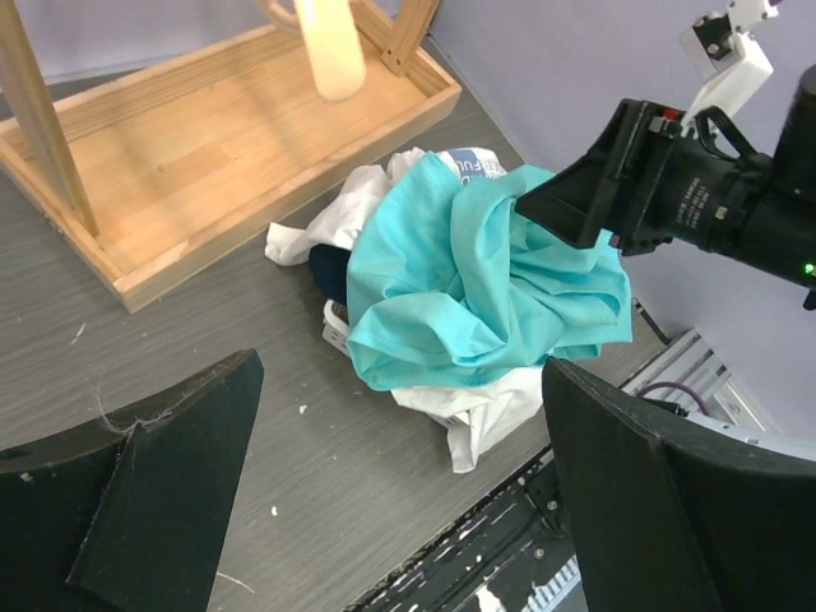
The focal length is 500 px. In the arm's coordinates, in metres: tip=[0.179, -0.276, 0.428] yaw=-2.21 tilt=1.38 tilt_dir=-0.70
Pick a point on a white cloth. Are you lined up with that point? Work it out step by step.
White cloth: pixel (497, 407)
Spot straight below the gripper: (278, 507)
Error right in the picture ≈ 0.201 m
Error up in the picture ≈ 0.096 m
Picture right, in the arm's axes = (cos(yaw), sin(yaw)) = (cos(-2.21), sin(-2.21)) = (-0.597, -0.803)
Picture up, in the arm's axes = (-sin(yaw), cos(yaw)) = (0.803, -0.597)
Move = error right × picture right + error up × picture up = 0.201 × (-0.597, -0.803) + 0.096 × (0.803, -0.597) = (-0.043, -0.219) m
New position = tip + move = (0.179, -0.276) + (-0.043, -0.219) = (0.136, -0.495) m
Distance to move = √((-0.043)² + (-0.219)²) = 0.223 m
Lined up (within 0.02 m)? 0.223 ≥ 0.02, so no
